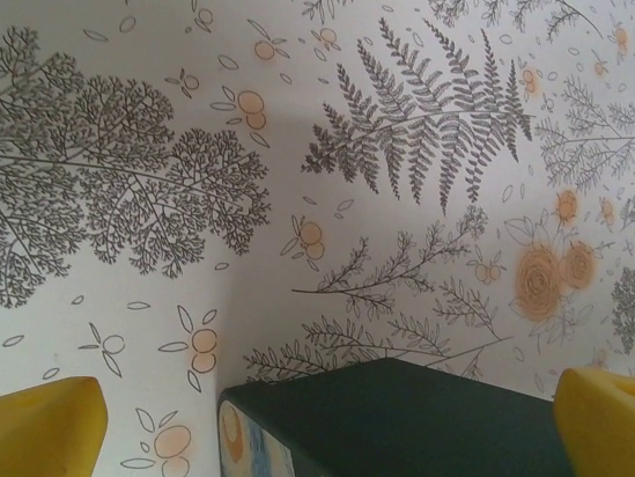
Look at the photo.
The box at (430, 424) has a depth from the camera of 12.2 centimetres.
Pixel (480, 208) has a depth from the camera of 24.5 centimetres.
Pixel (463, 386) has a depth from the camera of 15.2 centimetres.
